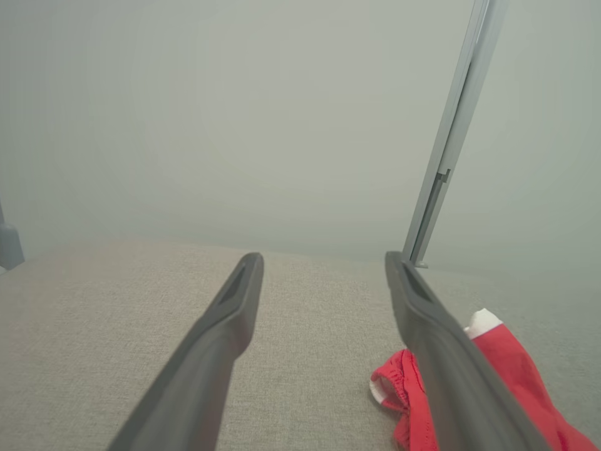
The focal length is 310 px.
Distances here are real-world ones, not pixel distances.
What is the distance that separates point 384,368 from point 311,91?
585 mm

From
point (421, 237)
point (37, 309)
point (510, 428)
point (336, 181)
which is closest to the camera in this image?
point (510, 428)

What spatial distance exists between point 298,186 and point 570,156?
68.6 cm

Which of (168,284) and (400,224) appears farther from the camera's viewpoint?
(400,224)

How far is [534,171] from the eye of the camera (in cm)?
71.8

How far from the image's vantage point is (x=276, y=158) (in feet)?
2.308

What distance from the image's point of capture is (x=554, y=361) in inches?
11.72

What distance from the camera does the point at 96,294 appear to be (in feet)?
1.099

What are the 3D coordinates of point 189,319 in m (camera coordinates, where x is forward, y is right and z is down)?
(0.306, -0.108, 0.093)

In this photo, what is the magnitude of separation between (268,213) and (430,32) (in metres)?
0.525

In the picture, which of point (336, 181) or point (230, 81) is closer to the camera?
point (230, 81)

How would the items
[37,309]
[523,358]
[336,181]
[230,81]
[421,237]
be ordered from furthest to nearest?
[421,237] → [336,181] → [230,81] → [37,309] → [523,358]

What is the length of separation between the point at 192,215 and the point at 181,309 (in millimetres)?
450

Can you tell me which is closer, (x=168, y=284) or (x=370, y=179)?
(x=168, y=284)

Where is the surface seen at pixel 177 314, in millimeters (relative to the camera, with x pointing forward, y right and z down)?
(312, -122, 89)

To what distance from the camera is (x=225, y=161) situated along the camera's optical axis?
27.61 inches

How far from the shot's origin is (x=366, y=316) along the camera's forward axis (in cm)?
33.7

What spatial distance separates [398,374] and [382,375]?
1.3 cm

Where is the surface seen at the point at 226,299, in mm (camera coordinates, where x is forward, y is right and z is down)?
(86, -20, 21)

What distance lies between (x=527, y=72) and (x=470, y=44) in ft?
0.493

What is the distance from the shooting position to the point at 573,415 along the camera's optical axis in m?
0.235

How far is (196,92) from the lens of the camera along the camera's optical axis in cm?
65.2

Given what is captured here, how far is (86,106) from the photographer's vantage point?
2.139 feet
